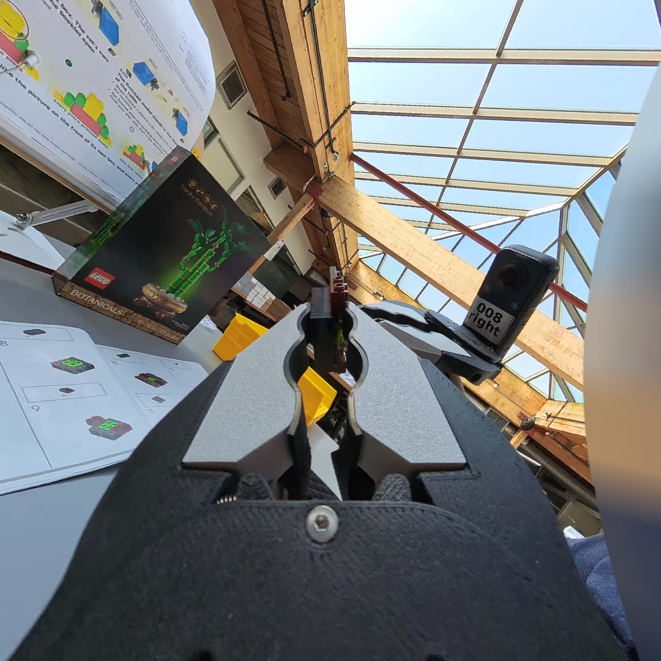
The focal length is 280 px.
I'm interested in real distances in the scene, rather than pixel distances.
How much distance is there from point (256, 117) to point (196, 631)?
220.92 inches

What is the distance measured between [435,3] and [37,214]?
4772 mm

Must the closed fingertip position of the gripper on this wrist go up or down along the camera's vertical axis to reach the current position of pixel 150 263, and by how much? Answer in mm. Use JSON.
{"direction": "up", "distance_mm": 86}

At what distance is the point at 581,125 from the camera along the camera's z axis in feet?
13.269

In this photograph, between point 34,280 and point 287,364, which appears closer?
point 287,364

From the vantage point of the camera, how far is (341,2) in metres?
3.125

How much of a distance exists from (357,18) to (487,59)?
1.700 m

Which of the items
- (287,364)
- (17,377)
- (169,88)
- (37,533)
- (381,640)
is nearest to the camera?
(381,640)

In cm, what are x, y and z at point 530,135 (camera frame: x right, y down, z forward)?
(315.9, -307.8, 437.7)

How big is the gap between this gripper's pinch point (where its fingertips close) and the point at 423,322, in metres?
0.100

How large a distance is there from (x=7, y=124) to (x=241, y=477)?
1.488 feet

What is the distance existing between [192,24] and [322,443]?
849 mm

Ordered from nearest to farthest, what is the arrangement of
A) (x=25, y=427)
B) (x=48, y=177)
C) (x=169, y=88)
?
(x=25, y=427), (x=169, y=88), (x=48, y=177)

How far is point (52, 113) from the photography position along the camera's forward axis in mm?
324

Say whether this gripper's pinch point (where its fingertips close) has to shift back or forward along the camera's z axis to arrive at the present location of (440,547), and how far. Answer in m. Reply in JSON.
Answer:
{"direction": "back", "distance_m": 0.106}

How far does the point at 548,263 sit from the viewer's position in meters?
0.206

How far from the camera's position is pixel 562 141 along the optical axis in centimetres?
434.1

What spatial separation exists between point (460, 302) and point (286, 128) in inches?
168.74

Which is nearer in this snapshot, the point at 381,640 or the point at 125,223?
the point at 381,640

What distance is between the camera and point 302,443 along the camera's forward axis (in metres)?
0.080

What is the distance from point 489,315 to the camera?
0.247m

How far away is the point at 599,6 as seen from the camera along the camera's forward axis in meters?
2.901

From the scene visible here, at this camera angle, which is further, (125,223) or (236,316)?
(236,316)

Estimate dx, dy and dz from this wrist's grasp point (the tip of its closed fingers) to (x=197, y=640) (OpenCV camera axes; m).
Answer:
(-0.018, 0.057, -0.114)

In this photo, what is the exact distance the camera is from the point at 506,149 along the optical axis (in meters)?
4.715

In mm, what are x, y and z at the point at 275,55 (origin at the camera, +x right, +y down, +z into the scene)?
(-737, -3692, 3720)

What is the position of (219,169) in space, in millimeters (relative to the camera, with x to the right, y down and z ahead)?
(-1954, -2839, 4881)
